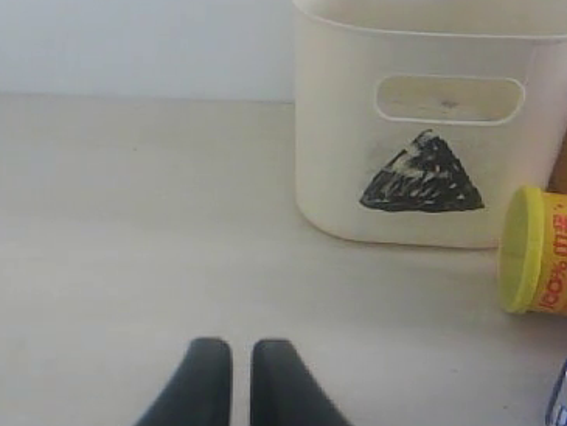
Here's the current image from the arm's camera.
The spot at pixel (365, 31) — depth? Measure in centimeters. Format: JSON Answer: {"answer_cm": 40.7}
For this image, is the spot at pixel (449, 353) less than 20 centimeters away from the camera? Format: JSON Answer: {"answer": false}
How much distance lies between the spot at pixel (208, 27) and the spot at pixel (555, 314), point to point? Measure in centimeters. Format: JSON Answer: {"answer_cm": 37.3}
